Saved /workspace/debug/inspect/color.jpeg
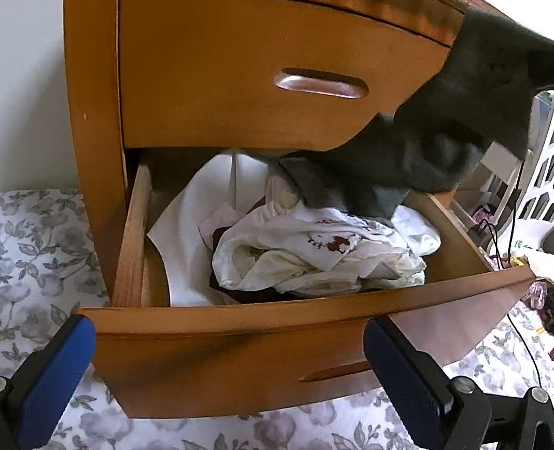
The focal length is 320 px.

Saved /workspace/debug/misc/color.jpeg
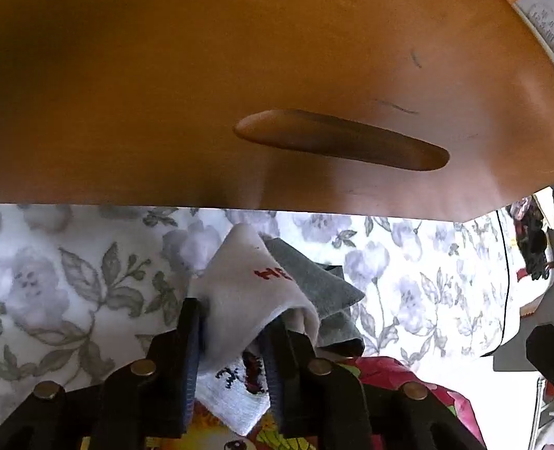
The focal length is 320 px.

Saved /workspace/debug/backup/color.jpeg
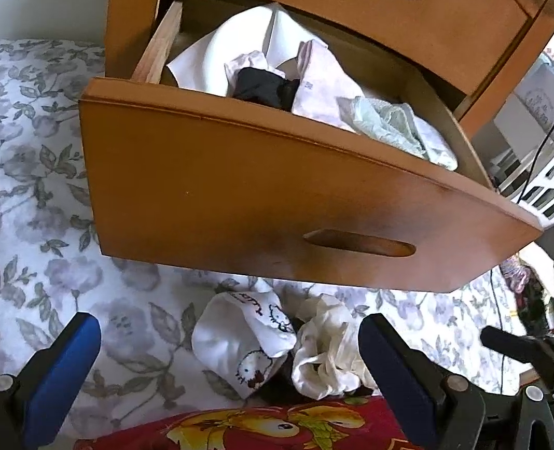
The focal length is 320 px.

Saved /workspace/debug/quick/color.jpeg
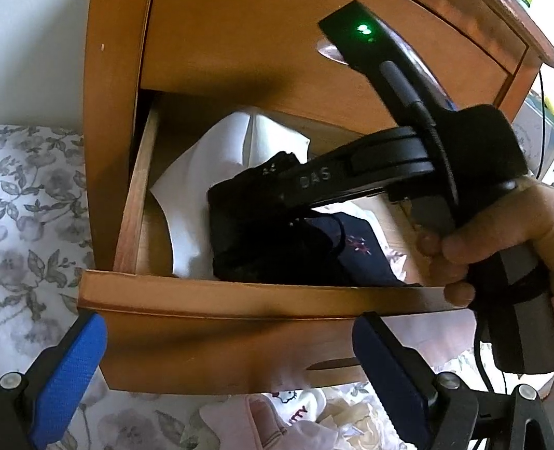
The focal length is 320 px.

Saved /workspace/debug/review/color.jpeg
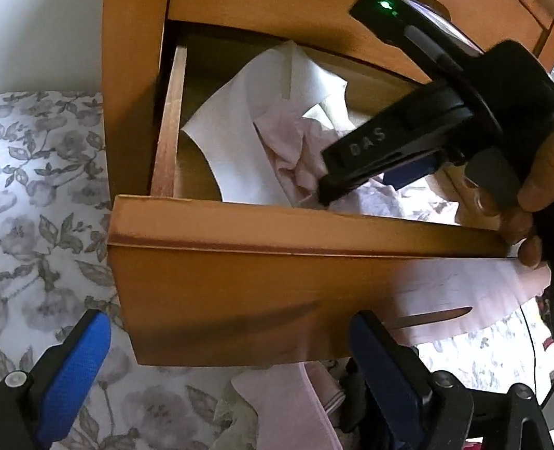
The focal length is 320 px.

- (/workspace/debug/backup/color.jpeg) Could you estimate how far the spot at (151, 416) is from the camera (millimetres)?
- Seen from the camera, the spot at (151, 416) lies at a depth of 261 mm.
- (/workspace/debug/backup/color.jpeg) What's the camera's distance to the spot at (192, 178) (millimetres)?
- The spot at (192, 178) lies at roughly 154 mm from the camera.
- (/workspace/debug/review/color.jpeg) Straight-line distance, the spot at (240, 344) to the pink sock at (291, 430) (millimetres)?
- The direct distance between the spot at (240, 344) and the pink sock at (291, 430) works out to 129 mm.
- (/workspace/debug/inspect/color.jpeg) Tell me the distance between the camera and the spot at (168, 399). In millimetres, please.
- Measured from the camera, the spot at (168, 399) is 194 mm away.
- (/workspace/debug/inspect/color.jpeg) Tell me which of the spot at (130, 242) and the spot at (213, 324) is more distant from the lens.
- Between the spot at (130, 242) and the spot at (213, 324), the more distant from the lens is the spot at (130, 242).
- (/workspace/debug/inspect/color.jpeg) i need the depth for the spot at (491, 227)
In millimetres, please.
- The distance from the camera to the spot at (491, 227) is 748 mm.
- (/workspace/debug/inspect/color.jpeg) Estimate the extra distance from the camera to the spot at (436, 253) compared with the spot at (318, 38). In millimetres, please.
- How much farther the spot at (436, 253) is than the spot at (318, 38) from the camera: 120 mm.
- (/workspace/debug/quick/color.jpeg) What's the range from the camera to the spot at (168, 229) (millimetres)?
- The spot at (168, 229) appears at a camera distance of 251 mm.
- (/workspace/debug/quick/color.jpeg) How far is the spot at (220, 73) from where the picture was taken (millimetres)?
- The distance from the camera to the spot at (220, 73) is 237 mm.
